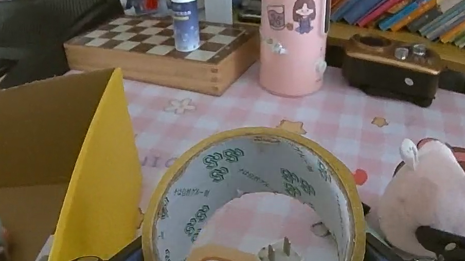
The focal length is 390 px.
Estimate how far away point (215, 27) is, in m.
0.565
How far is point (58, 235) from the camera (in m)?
0.153
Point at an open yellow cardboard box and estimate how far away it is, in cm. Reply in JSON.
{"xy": [103, 153], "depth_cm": 23.5}
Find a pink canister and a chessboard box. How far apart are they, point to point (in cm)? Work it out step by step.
Pink canister: at (296, 30), depth: about 43.5 cm
Chessboard box: at (159, 50), depth: about 49.8 cm
Difference in the image plane: about 17.8 cm
Depth difference = 49.8 - 43.5 = 6.3 cm
Straight-line distance = sqrt(difference in the image plane^2 + depth difference^2) = sqrt(17.8^2 + 6.3^2) = 18.9 cm
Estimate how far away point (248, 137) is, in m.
0.144
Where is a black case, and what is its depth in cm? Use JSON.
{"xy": [396, 71], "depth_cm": 46.4}
